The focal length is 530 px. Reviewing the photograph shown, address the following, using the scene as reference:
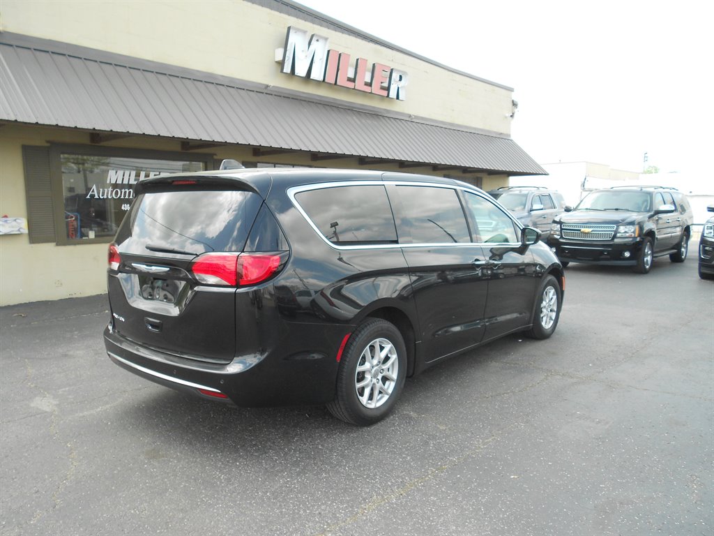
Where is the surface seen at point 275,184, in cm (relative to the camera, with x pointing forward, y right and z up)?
(351, -54, 55)

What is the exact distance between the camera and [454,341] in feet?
15.5

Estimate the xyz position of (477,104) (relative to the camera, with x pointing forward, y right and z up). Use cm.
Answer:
(1858, 424, 573)

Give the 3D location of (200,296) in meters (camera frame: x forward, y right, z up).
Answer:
(3.33, -0.98, -0.18)

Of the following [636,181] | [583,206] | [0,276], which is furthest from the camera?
[636,181]

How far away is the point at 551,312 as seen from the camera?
643cm

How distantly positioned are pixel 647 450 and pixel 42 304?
8.38 meters

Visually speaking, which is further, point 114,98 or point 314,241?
point 114,98

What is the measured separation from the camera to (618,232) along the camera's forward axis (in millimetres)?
11461

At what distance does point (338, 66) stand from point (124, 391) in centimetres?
1033

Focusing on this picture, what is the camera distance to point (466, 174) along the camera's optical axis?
18016 millimetres

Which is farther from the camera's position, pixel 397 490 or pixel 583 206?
pixel 583 206

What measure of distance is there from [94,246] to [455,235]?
6.80 m

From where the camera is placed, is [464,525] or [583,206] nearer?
[464,525]

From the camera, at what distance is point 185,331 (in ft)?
11.3

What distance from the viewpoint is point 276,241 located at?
3.36 m

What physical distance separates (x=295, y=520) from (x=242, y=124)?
27.7 ft

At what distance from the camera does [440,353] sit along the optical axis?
460 cm

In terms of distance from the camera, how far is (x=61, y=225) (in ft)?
28.2

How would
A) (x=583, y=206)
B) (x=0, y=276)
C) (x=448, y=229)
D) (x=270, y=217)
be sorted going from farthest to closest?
(x=583, y=206)
(x=0, y=276)
(x=448, y=229)
(x=270, y=217)

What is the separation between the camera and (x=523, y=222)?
48.0ft

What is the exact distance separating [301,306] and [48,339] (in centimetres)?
452

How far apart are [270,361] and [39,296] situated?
6.94 metres
